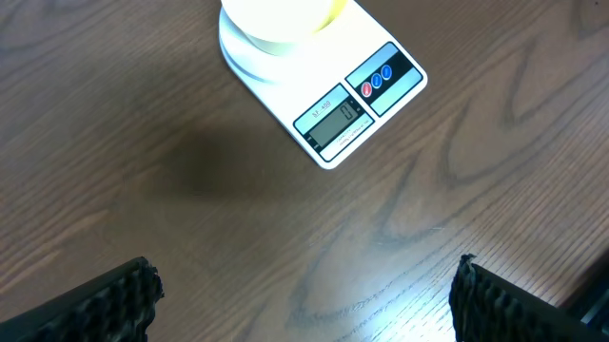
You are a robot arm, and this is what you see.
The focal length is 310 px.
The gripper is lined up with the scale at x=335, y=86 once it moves 1.2 in right and 0.4 in up.
